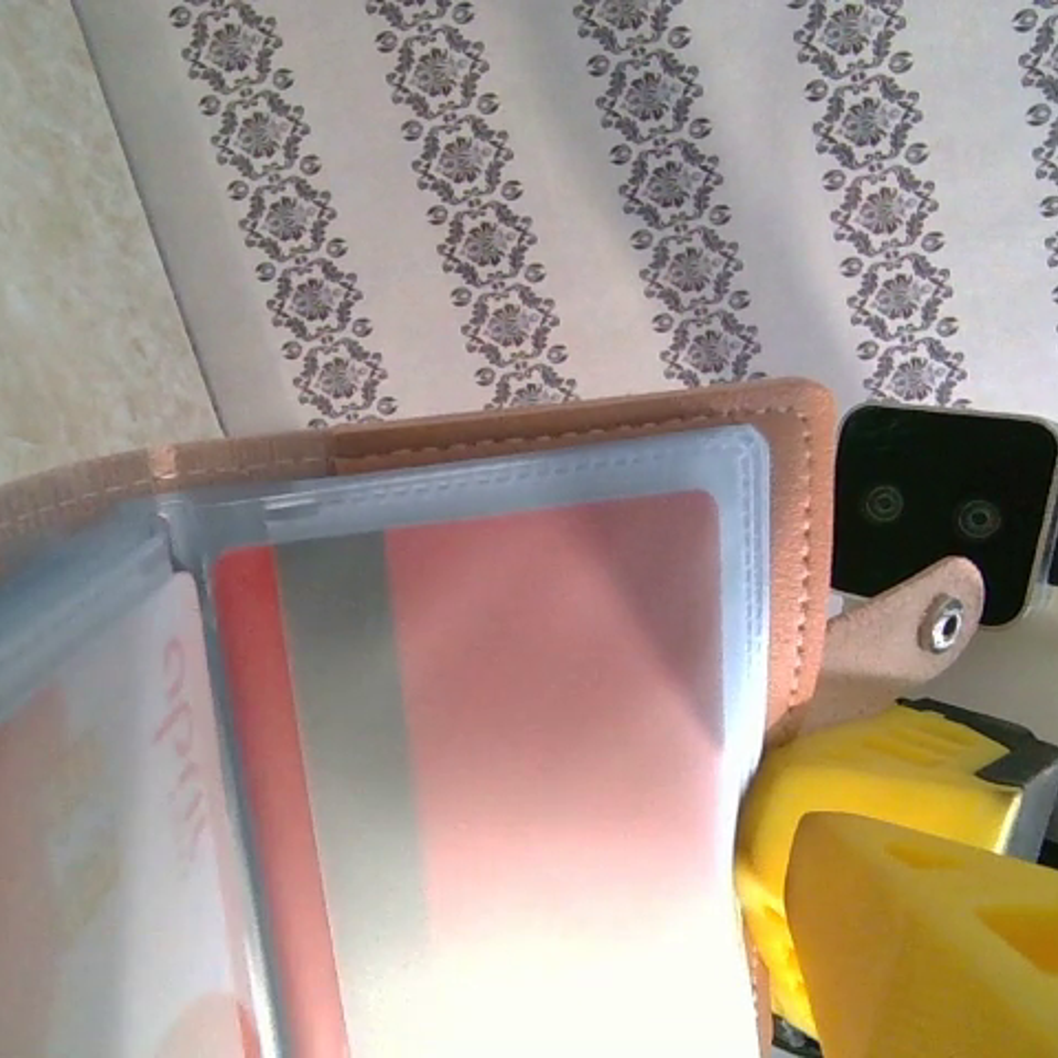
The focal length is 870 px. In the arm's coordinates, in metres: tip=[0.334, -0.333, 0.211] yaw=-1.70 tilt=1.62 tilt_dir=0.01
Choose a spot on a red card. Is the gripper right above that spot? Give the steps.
Red card: at (538, 706)
Where the gripper would land: (395, 870)
Gap right in the image ≈ -0.009 m (as if seen from straight overhead; perspective puts the point's pixel right of the landing spot)
Gap up in the image ≈ 0.009 m
Image right, in the arm's axes = (cos(yaw), sin(yaw)) = (cos(-1.70), sin(-1.70)) = (-0.129, -0.992)
Image up, in the arm's axes = (-sin(yaw), cos(yaw)) = (0.992, -0.129)
Move = gap right × image right + gap up × image up = -0.009 × (-0.129, -0.992) + 0.009 × (0.992, -0.129) = (0.010, 0.008) m
New position = tip + move = (0.334, -0.333) + (0.010, 0.008) = (0.344, -0.325) m
Length of the move = √(0.010² + 0.008²) = 0.013 m
Lined up (within 0.02 m)? 0.013 < 0.02, so yes
